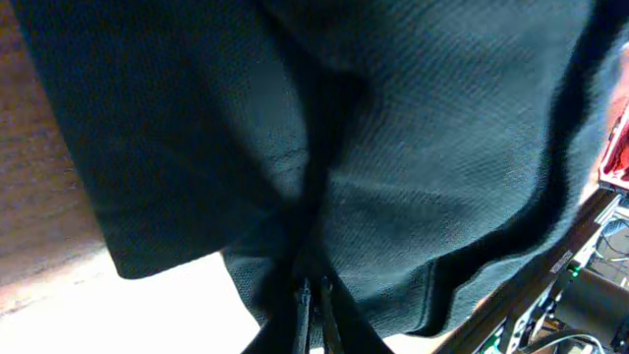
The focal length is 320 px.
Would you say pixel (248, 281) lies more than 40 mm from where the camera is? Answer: yep
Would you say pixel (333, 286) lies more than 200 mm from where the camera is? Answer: nope
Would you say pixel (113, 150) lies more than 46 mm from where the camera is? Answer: yep
